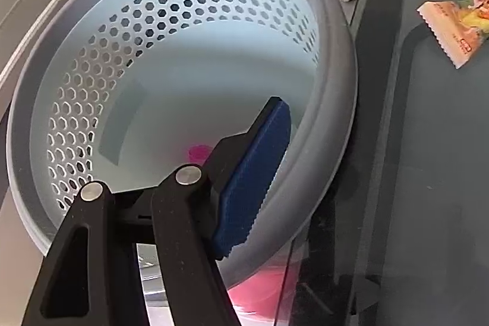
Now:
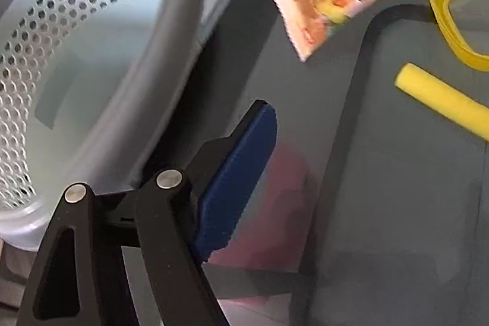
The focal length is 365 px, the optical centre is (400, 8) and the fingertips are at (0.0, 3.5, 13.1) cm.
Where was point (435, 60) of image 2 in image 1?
out of view
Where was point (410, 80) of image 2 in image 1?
out of view
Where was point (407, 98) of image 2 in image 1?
out of view
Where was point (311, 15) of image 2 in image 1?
[461, 28]
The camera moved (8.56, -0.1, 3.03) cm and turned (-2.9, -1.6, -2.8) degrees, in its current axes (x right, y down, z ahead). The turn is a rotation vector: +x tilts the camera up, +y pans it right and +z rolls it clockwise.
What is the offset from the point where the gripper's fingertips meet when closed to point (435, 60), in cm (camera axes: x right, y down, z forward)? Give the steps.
Match in image 1: out of view, so can't triangulate
Estimated depth ≈ 18.9 cm
Right of the camera = (x - centre x) · depth / focal length = (435 - 400) · 18.9 / 365 = 1.8 cm
Down from the camera = (y - centre y) · depth / focal length = (60 - 8) · 18.9 / 365 = 2.7 cm
From the fingertips = (right, down, depth) - fingertips = (1.8, 2.7, 18.9) - (0.0, 3.5, 13.1) = (1.8, -0.8, 5.8) cm
Would closing now pinch that exact spot? no
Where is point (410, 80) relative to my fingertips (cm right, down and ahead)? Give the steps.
Match in image 1: out of view, so can't triangulate
Estimated depth ≈ 16.4 cm
Right of the camera = (x - centre x) · depth / focal length = (410 - 400) · 16.4 / 365 = 0.4 cm
Down from the camera = (y - centre y) · depth / focal length = (80 - 8) · 16.4 / 365 = 3.2 cm
From the fingertips = (right, down, depth) - fingertips = (0.4, 3.2, 16.4) - (0.0, 3.5, 13.1) = (0.4, -0.3, 3.3) cm
Would closing now pinch that exact spot? no
